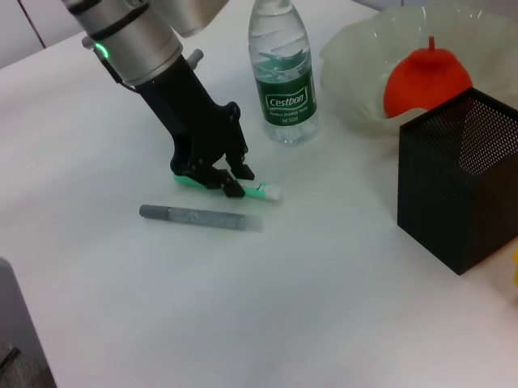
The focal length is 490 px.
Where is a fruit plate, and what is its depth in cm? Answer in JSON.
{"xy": [364, 52], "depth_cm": 58.6}
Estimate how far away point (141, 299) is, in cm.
43.1
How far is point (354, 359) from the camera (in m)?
0.357
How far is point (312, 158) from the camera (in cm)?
51.8
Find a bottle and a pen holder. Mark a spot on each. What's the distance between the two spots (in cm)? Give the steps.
Bottle: pixel (278, 35), depth ≈ 45.6 cm
Pen holder: pixel (457, 190), depth ≈ 33.3 cm
Gap in the image plane ≈ 18.7 cm
Depth gap = 45.6 - 33.3 = 12.3 cm
Total distance = sqrt(gap in the image plane^2 + depth gap^2) = sqrt(18.7^2 + 12.3^2) = 22.4 cm
